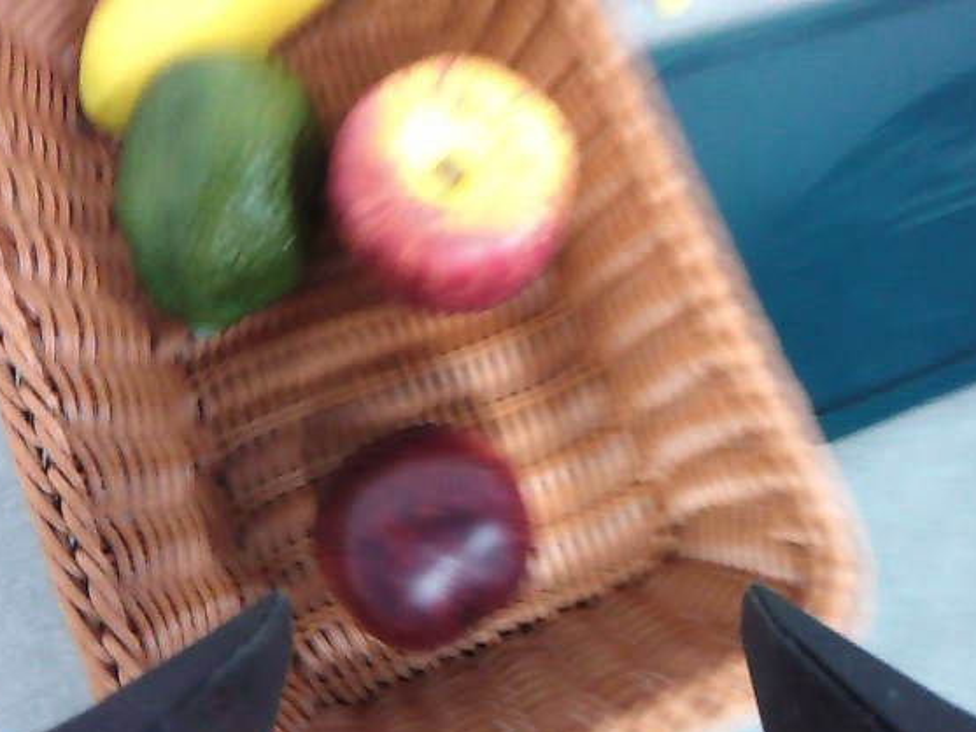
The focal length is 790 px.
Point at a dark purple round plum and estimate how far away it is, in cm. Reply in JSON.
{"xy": [424, 534], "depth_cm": 20.0}
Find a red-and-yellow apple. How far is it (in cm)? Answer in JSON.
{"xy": [451, 174], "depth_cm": 21.0}
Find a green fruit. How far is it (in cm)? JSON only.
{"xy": [214, 184], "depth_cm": 21.5}
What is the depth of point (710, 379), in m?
0.238
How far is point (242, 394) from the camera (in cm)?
26.0
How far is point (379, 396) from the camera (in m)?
0.265
